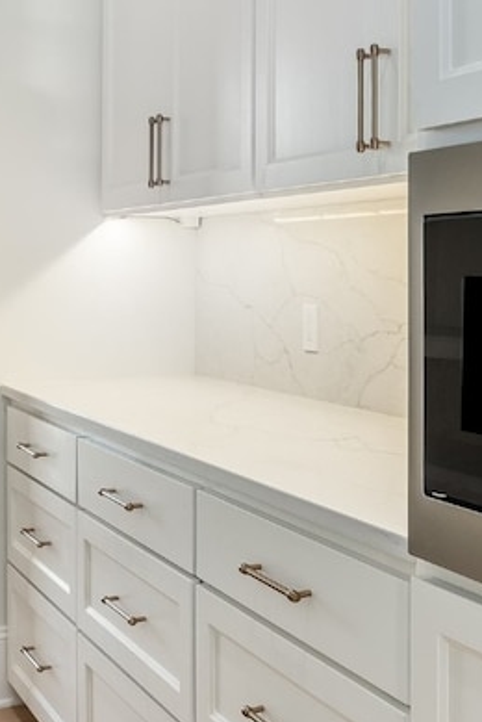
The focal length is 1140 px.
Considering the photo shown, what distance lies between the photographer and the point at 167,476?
2.05m

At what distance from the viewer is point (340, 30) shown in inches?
74.4

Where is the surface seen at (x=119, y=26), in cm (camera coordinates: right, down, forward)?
(-33, -91, 305)

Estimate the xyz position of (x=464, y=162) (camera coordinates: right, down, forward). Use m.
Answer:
(0.25, -0.22, 1.23)

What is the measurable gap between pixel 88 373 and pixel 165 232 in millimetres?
470

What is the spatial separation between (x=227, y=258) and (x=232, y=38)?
97 cm

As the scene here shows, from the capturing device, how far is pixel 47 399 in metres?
2.74

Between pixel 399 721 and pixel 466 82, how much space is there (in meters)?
0.76

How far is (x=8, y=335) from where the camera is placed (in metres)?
3.18

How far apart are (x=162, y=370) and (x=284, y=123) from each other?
1.37 m

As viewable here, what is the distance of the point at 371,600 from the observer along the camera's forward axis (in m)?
1.45

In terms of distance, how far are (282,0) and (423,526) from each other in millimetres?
1171

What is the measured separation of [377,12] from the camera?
5.82 ft

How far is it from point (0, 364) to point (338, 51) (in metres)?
1.61

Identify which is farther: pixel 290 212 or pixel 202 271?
pixel 202 271

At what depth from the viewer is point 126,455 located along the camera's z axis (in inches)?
89.3

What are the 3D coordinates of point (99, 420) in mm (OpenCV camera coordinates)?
(-286, 116, 2362)

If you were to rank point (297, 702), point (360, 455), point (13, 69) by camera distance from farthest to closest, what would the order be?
point (13, 69)
point (360, 455)
point (297, 702)

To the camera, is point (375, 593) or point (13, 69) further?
point (13, 69)

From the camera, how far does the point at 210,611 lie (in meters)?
1.90

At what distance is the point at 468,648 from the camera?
127cm

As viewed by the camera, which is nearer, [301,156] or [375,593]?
[375,593]

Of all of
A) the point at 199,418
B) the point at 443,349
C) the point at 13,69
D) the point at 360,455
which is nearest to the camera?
the point at 443,349
